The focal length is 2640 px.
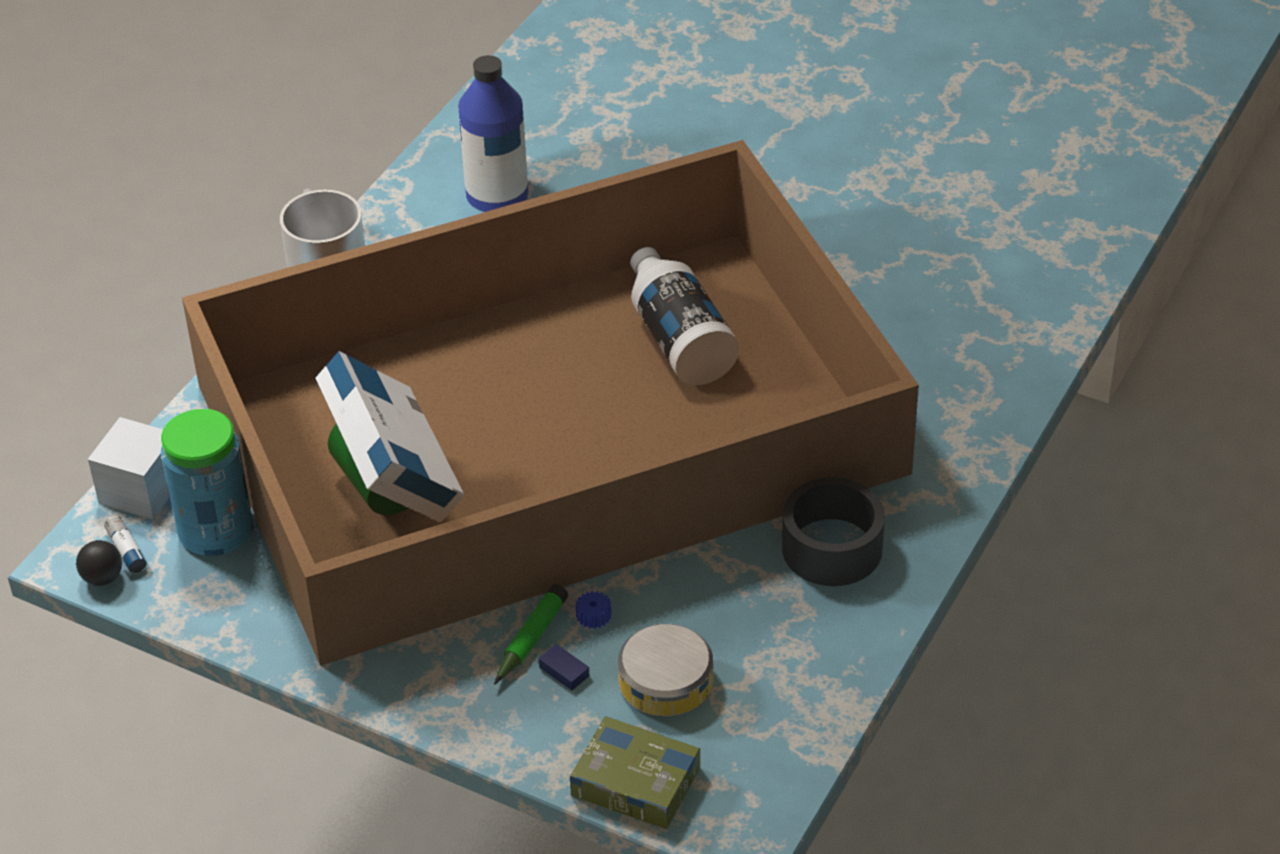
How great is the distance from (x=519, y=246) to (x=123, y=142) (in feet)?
4.904

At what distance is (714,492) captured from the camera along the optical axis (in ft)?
8.039

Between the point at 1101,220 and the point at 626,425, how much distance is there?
0.589m

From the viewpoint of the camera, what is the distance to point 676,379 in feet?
8.678

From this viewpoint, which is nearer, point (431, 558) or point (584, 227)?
point (431, 558)

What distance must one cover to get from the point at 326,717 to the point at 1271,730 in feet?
4.305

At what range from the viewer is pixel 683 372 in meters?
2.615

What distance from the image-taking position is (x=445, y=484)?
2.380 m

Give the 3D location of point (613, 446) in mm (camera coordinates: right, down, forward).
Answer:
(-26, 19, 2580)

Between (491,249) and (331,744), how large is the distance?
784 mm

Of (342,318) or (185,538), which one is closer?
(185,538)

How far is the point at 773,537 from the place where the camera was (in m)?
2.494

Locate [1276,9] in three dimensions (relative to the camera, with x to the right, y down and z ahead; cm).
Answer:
(74.1, -48.6, 307.0)

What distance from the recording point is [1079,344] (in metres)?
2.674

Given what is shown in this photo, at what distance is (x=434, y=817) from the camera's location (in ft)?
10.149

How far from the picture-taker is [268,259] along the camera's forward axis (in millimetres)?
3805

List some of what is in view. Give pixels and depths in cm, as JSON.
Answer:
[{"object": "block", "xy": [564, 667], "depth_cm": 236.9}]

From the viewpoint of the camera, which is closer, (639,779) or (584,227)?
(639,779)
